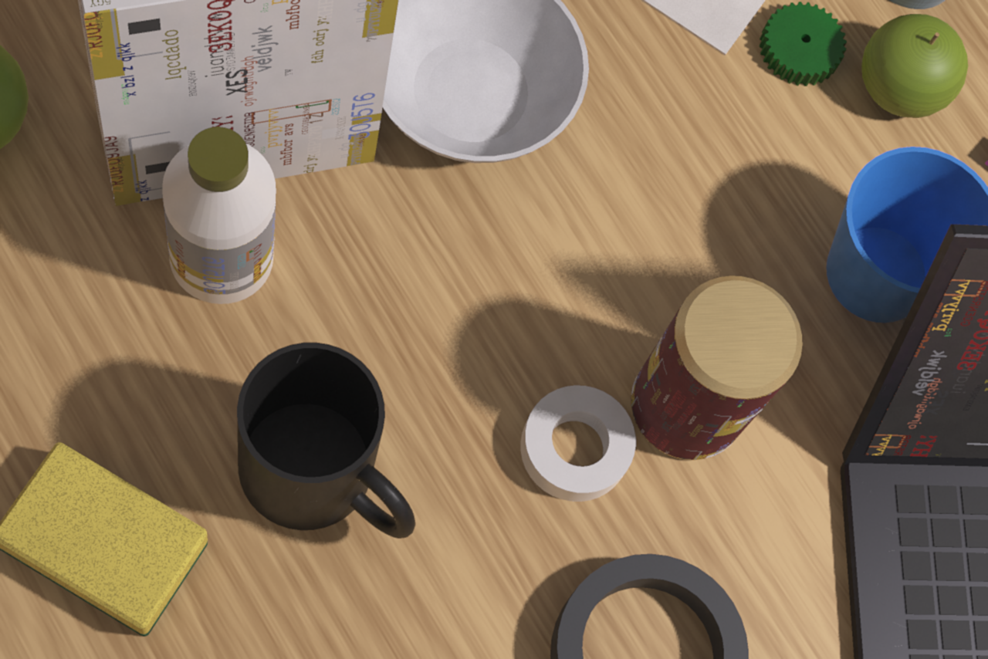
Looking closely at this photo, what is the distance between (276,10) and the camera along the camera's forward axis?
87.1 centimetres

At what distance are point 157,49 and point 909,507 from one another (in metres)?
0.48

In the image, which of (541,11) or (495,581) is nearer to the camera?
(495,581)

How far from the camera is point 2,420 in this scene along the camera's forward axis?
985mm

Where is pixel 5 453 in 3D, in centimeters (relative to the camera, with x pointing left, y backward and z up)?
(26.1, -97.9, -6.6)

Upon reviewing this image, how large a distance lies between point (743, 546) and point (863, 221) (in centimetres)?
21.0

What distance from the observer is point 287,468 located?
99.2 centimetres

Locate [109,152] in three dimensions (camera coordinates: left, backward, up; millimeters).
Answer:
(204, -969, 94)

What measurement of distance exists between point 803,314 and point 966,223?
105 mm

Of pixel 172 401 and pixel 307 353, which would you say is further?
pixel 172 401

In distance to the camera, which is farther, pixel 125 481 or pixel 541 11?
pixel 541 11

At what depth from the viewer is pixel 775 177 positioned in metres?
1.09

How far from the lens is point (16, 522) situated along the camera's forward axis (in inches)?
37.07

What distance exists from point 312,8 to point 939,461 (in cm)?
43.5

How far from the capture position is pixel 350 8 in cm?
88.7

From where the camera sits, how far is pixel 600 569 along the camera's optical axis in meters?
0.97

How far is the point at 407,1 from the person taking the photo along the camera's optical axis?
106.7cm
